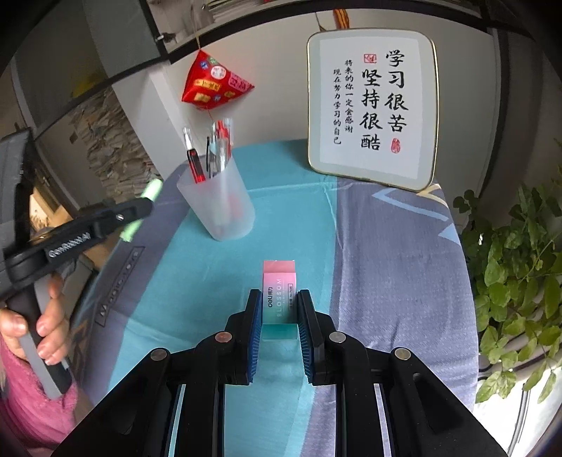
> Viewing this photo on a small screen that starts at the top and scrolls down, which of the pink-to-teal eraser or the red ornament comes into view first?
The red ornament.
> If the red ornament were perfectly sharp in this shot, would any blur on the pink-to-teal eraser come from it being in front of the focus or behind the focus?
In front of the focus.
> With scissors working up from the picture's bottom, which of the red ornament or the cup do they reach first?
The cup.
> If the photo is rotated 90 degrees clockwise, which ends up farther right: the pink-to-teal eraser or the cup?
The cup.
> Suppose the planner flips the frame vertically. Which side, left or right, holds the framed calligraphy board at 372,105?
Right.
